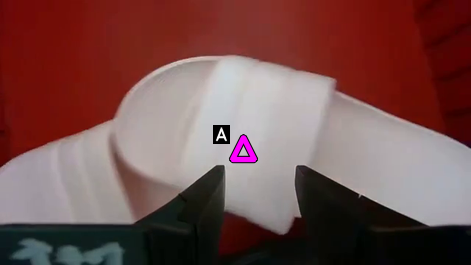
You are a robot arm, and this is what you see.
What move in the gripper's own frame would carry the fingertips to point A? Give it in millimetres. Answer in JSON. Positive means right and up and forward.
{"right_mm": -7, "up_mm": 1, "forward_mm": 28}
